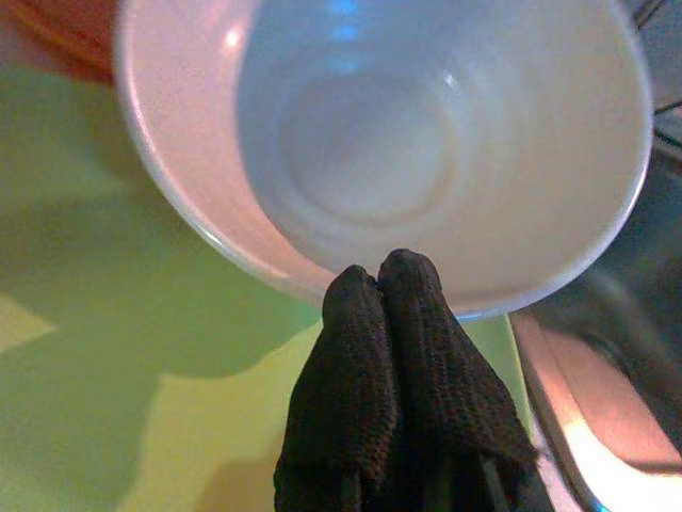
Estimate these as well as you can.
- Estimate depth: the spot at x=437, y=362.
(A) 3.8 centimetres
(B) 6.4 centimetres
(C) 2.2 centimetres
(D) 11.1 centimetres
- B
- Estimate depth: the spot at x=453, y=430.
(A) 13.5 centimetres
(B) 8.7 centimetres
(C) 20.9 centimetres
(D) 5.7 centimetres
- D
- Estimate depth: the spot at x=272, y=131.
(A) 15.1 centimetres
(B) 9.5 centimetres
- A
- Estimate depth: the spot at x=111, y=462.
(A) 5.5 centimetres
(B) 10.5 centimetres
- B
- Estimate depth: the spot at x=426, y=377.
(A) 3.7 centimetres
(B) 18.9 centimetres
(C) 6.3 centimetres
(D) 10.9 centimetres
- C
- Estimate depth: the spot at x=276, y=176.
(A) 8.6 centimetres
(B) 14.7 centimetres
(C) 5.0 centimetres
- B
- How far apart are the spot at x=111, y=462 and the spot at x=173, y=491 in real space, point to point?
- 1.7 centimetres
